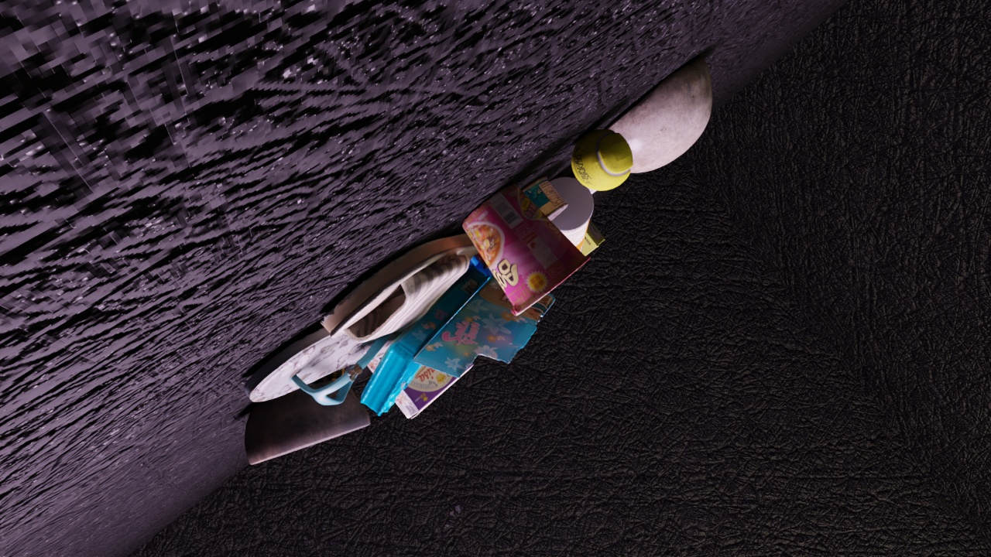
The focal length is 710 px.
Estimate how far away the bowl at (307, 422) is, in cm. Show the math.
Edges: (245, 449), (367, 409)
Actual span: about 17.1 cm
Span in the image = sqrt((367 - 245)^2 + (449 - 409)^2) = 128 px
Depth = focal length * actual span / span in the image = 710 * 17.1 / 128 = 94.9 cm
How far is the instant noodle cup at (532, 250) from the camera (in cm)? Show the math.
Edges: (484, 202), (552, 289)
Actual span: about 11.3 cm
Span in the image = sqrt((552 - 484)^2 + (289 - 202)^2) = 110 px
Depth = focal length * actual span / span in the image = 710 * 11.3 / 110 = 72.9 cm
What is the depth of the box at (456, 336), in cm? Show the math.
Edges: (361, 402), (551, 296)
Actual span: about 24.7 cm
Span in the image = sqrt((551 - 361)^2 + (402 - 296)^2) = 218 px
Depth = focal length * actual span / span in the image = 710 * 24.7 / 218 = 80.4 cm
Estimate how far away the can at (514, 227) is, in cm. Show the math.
Edges: (472, 244), (578, 244)
Actual span: about 13.0 cm
Span in the image = 578 - 472 = 106 px
Depth = focal length * actual span / span in the image = 710 * 13.0 / 106 = 87.1 cm
